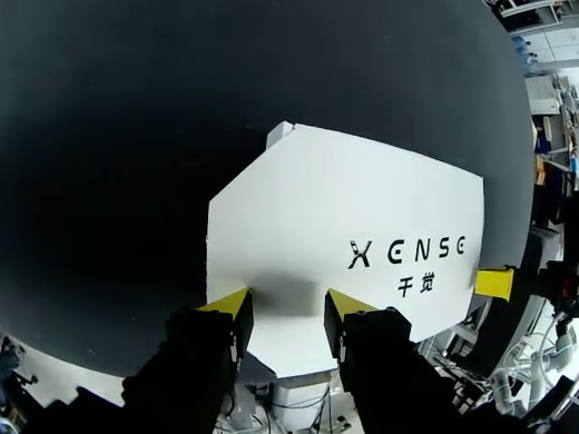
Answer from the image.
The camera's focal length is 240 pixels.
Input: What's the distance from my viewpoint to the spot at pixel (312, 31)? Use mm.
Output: Close to 136 mm.
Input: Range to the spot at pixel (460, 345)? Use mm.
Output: Depth: 1120 mm.
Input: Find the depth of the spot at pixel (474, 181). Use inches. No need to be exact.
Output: The depth is 6 in.
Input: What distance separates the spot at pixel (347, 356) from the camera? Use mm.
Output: Its depth is about 68 mm.
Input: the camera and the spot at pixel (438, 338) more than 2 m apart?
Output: no
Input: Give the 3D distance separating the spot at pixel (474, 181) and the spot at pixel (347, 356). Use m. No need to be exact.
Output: Roughly 0.19 m in a straight line.
